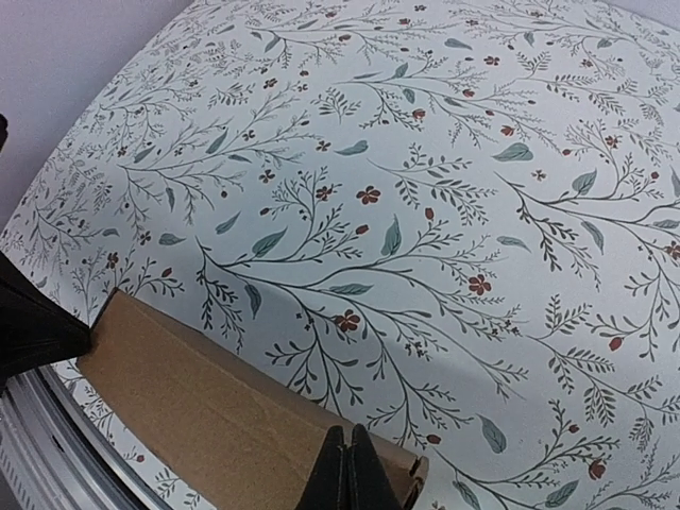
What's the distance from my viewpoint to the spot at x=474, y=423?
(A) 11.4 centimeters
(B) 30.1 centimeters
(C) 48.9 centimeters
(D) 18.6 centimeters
(D)
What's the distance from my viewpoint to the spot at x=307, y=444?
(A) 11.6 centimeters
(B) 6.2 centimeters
(A)
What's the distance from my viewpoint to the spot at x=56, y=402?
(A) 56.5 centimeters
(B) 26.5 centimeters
(B)
